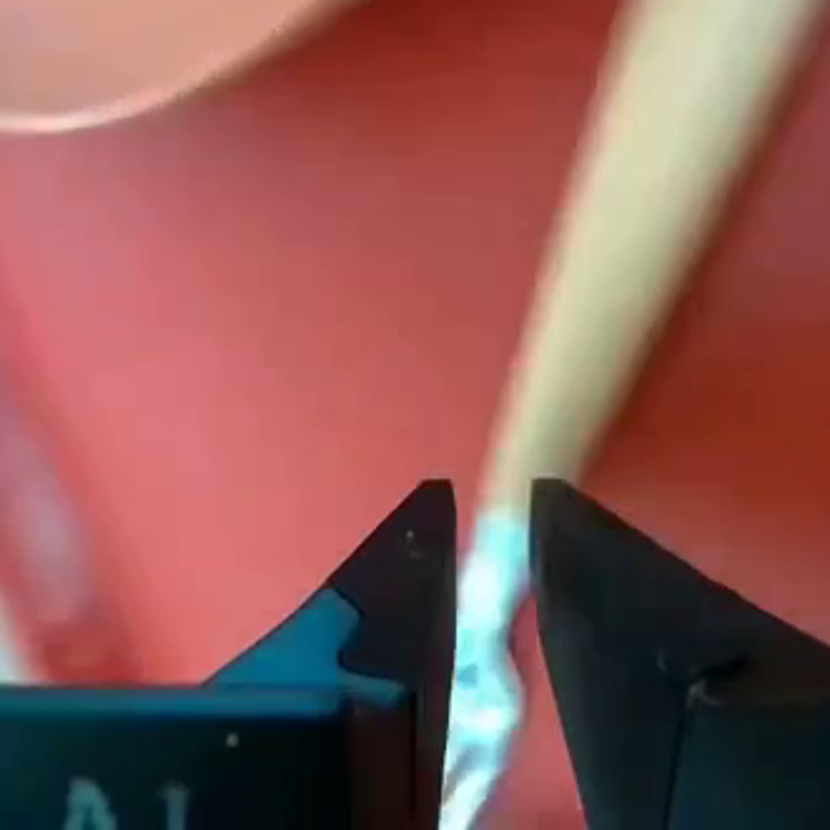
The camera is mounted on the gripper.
(1) Which way is the orange-tan handle seen at (668, 204) from the hand, and how far along each of the hand's axes?
(A) 20 millimeters to the right, 43 millimeters down, 4 millimeters forward
(B) 20 millimeters to the right, 43 millimeters up, 4 millimeters forward
Solution: B
